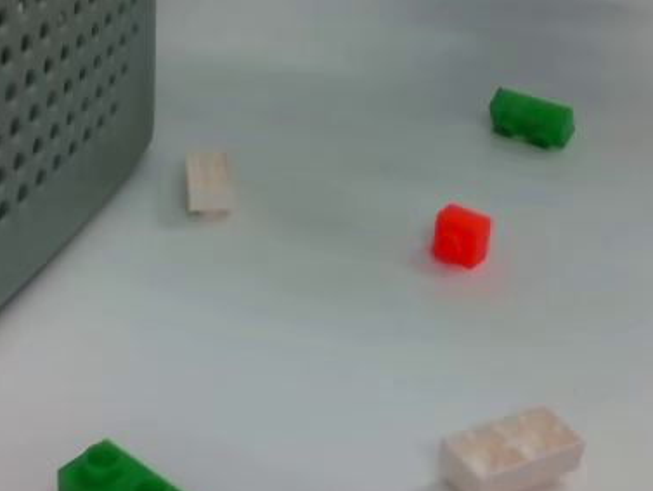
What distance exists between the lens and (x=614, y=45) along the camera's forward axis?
53.4 centimetres

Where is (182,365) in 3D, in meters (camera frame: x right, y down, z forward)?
(-0.041, 0.034, 0.299)

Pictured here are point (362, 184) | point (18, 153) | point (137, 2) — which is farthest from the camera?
point (362, 184)

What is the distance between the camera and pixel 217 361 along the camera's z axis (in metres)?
0.30

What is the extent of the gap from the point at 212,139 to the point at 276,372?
0.15 meters

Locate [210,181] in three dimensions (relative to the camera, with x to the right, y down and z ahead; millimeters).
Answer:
(-41, -23, 371)

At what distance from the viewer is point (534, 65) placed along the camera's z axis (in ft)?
1.66

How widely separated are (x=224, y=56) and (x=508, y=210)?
17.6 centimetres

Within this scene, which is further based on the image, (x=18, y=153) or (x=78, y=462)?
(x=18, y=153)

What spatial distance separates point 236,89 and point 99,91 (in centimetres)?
14.2

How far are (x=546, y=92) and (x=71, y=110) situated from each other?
0.24 m

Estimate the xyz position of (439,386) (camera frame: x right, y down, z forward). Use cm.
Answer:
(3.1, 3.9, 30.0)

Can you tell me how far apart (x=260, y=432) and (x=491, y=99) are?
0.790ft

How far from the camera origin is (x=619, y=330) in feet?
1.08

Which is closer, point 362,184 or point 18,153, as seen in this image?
point 18,153

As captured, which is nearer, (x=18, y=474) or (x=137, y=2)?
(x=18, y=474)

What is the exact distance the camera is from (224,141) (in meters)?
0.42

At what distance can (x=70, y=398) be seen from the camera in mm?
284

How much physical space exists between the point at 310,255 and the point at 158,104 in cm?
13.3

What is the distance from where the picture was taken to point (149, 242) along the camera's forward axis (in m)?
0.35

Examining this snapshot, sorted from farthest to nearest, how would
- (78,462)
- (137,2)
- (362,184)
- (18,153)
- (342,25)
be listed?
(342,25)
(362,184)
(137,2)
(18,153)
(78,462)

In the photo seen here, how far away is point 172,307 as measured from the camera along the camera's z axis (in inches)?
12.71

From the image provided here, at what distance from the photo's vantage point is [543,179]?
1.342 feet
